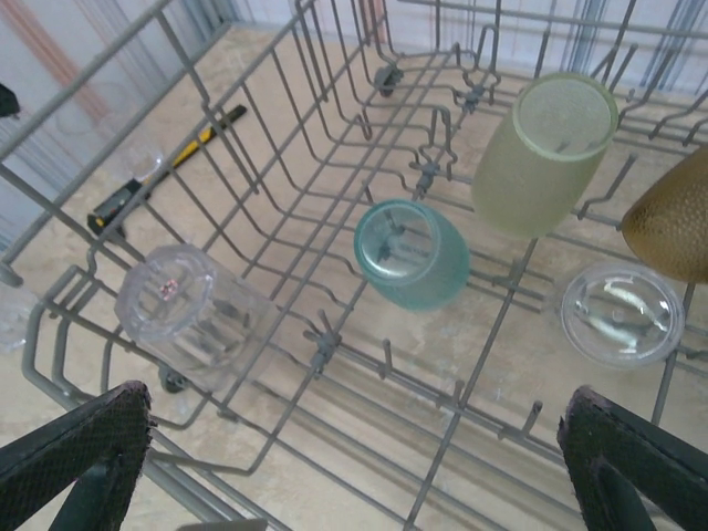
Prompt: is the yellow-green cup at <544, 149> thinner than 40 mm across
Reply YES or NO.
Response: NO

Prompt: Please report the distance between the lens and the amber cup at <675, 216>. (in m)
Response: approx. 0.270 m

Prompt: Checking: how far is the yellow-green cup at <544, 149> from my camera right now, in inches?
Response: approx. 10.4 in

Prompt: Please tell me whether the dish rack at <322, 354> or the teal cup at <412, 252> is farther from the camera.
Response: the dish rack

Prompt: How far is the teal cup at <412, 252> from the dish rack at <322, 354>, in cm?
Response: approx. 12.1 cm

